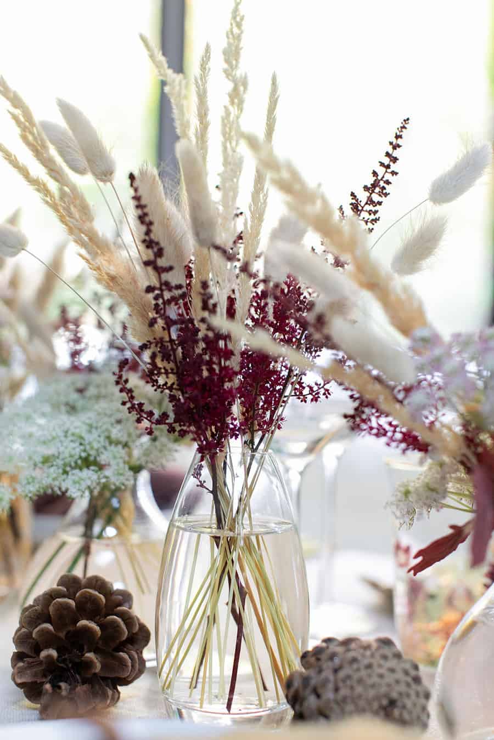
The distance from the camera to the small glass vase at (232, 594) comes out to 583 mm.
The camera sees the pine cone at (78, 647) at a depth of 624 mm.
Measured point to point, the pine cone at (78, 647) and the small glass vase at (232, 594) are 96 mm apart.
